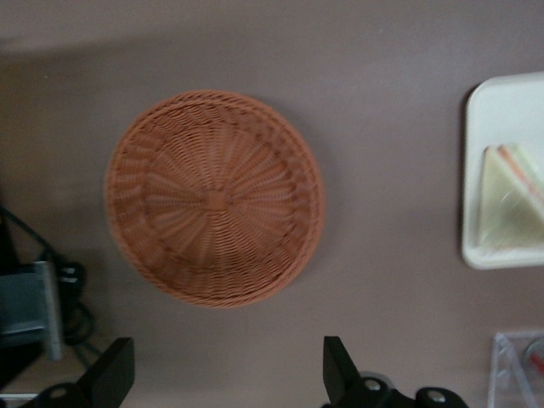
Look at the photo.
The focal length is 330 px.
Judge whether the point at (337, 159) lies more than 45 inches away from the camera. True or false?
False.
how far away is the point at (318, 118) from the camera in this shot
18.1 inches.
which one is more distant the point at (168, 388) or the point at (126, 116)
The point at (168, 388).
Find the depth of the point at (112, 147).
18.9 inches.
